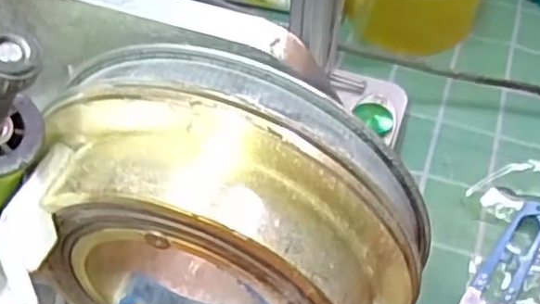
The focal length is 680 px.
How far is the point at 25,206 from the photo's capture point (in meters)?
0.175

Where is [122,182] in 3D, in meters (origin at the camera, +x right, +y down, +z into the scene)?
(-0.035, 0.007, 0.163)

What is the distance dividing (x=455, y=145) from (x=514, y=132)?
0.141 feet

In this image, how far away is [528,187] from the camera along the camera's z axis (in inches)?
16.10

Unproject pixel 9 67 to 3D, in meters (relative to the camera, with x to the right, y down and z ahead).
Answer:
(-0.055, -0.018, 0.146)

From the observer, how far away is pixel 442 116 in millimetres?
442

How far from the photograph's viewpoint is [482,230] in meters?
0.389

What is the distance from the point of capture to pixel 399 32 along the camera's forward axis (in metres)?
0.481

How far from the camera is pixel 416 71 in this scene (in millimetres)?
448

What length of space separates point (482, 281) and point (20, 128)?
27.0cm

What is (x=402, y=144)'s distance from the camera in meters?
0.436

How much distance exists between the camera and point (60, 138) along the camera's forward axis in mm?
187

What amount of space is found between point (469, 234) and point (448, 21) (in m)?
0.163

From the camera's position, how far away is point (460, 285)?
1.188 ft

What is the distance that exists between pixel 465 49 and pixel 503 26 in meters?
0.041

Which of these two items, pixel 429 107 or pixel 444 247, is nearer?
pixel 444 247

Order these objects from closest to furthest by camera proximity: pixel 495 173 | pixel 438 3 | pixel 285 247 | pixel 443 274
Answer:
1. pixel 285 247
2. pixel 443 274
3. pixel 495 173
4. pixel 438 3

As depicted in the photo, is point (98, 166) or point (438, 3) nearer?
point (98, 166)

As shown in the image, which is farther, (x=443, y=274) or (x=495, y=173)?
(x=495, y=173)

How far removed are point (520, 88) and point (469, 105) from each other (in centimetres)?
3.5

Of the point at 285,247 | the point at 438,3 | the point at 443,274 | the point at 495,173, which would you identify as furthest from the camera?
the point at 438,3

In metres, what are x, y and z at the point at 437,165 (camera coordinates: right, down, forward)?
(0.105, 0.008, 0.422)

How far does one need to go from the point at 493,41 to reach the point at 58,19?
0.385 m
